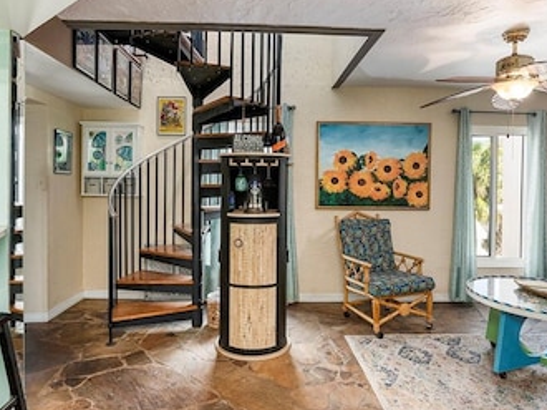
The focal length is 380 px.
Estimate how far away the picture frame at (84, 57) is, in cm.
284.6
